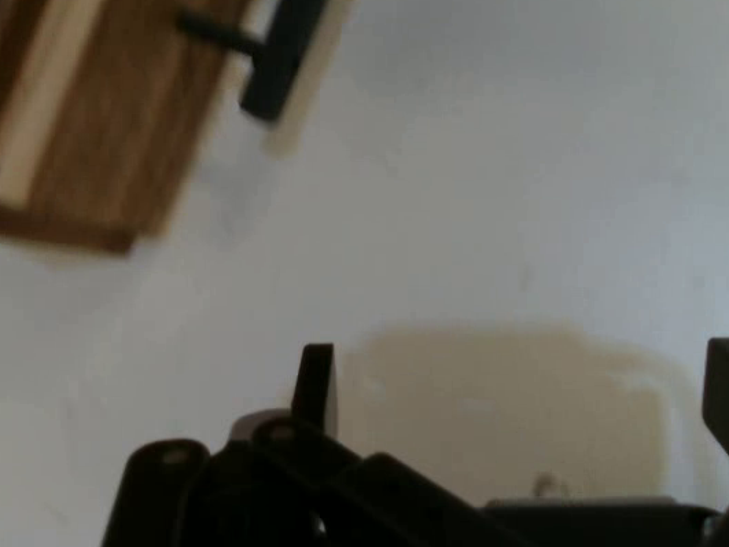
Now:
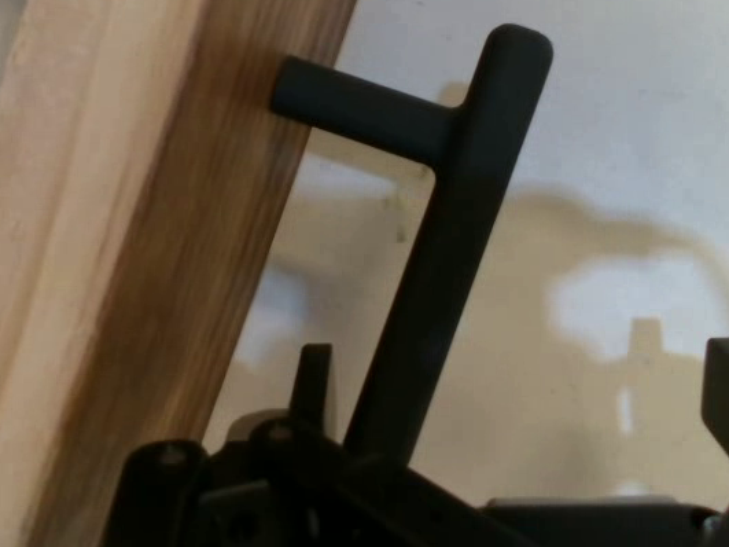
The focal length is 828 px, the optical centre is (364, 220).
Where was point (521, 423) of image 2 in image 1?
[694, 70]
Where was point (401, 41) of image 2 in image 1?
out of view
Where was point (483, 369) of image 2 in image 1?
[670, 36]
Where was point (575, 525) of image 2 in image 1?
on the gripper
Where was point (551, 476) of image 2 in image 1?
[714, 102]
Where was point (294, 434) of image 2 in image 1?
on the gripper
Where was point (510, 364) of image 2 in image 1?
[688, 33]
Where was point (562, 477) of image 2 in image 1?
[722, 103]
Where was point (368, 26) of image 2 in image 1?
out of view
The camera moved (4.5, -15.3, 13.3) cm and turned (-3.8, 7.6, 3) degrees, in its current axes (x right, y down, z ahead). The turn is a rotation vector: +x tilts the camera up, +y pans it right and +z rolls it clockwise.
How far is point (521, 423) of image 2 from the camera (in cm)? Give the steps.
Match in image 1: (694, 70)
Lens distortion: small
Without the rotation = (694, 70) rotated by (3.8, -7.6, -3) degrees = (567, 6)
Shift in y = 6 − 423 = -417 px
Pixels from centre = 6 − 220 = -214 px
Depth = (focal length × move down − pixels from centre × move ahead) ÷ shift = (828 × (-15.3) − (-214) × 13.3) ÷ (-417) = (-12668.4 − (-2846.2)) ÷ (-417) = -9822.2 ÷ (-417) = 23.6 cm
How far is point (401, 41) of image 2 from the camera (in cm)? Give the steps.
Match in image 1: out of view, so can't triangulate
Depth ≈ 25.0 cm
